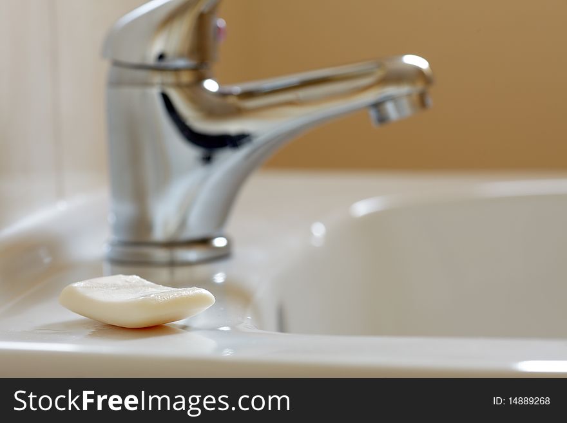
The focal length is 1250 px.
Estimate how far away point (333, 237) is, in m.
0.614
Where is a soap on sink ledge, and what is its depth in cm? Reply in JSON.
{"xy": [134, 300], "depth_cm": 40.5}
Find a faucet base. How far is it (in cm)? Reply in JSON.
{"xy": [169, 252], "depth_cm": 52.1}
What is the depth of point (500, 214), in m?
0.677
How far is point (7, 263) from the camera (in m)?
0.491
